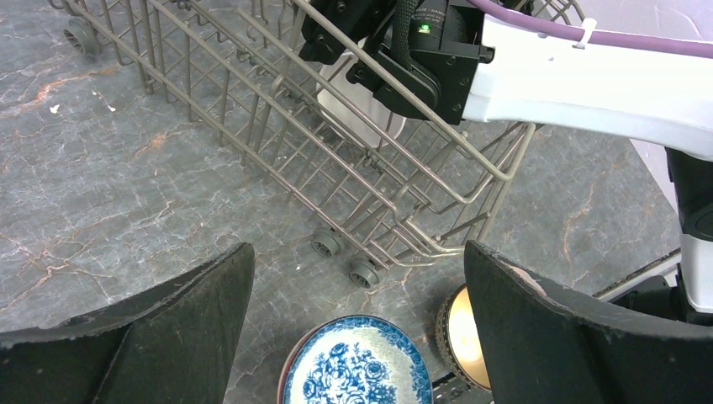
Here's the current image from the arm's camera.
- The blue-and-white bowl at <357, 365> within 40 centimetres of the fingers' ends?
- Yes
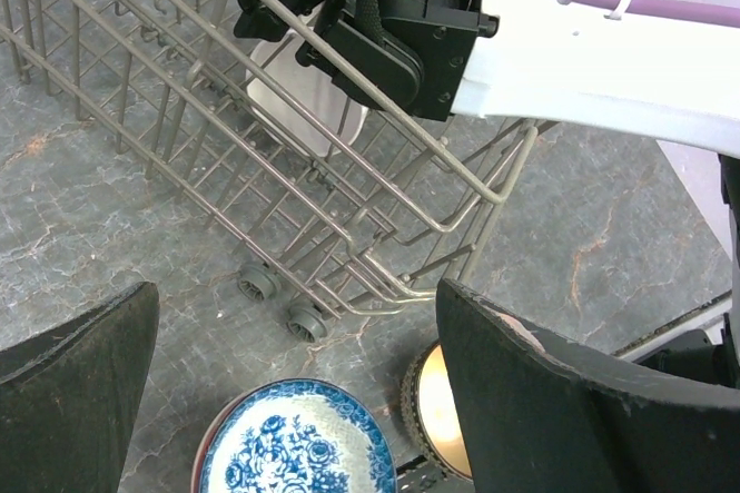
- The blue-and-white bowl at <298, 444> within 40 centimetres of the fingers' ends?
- Yes
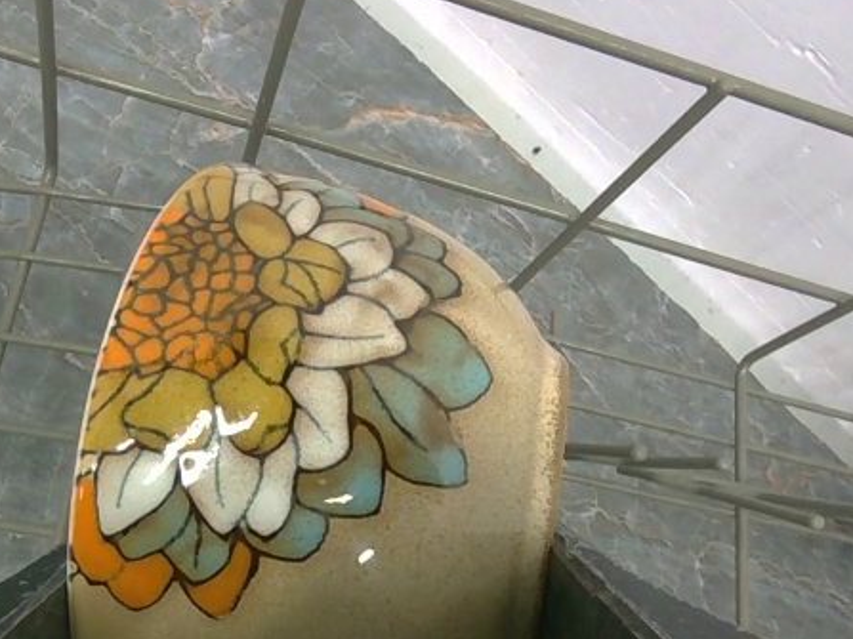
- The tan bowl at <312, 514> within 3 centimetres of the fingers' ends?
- No
